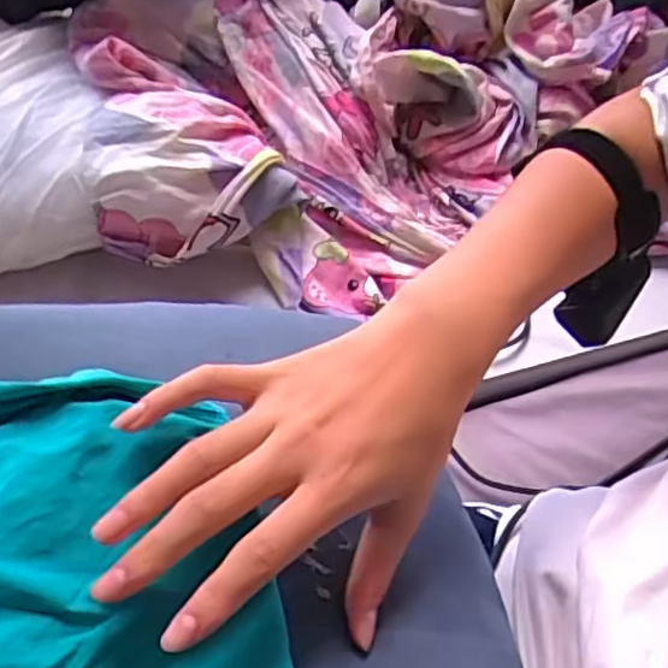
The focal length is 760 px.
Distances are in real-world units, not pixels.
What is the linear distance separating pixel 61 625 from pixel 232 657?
0.071m

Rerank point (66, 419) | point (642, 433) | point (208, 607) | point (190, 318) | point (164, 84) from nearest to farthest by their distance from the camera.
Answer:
point (208, 607) → point (66, 419) → point (190, 318) → point (642, 433) → point (164, 84)

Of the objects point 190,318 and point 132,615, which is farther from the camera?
point 190,318

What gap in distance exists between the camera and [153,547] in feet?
0.986

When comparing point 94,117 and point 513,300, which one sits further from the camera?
point 94,117

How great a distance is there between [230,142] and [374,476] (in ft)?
1.353

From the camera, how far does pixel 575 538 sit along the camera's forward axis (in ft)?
1.445

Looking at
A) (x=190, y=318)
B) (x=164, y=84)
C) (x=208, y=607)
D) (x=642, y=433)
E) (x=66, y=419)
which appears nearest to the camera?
(x=208, y=607)

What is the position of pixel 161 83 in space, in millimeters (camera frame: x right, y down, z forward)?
(-158, -231, 693)

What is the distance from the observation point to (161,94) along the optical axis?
0.673 m

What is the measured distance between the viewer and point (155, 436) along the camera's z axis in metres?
0.340

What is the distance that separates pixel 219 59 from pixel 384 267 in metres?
0.273

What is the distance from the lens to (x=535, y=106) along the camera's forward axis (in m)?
0.743

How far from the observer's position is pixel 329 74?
70.9 centimetres

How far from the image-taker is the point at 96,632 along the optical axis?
1.020ft

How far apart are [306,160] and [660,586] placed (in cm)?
45.2

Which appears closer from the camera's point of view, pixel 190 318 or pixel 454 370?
pixel 454 370

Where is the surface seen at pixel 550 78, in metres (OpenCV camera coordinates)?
(0.212, -0.250, 0.746)

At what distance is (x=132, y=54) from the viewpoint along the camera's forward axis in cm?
67.8

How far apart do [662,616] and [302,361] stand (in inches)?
8.77

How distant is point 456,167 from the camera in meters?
0.738

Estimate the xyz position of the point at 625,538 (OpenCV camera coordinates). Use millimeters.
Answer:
(161, 113, 423)

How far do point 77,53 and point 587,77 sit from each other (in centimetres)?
49.6
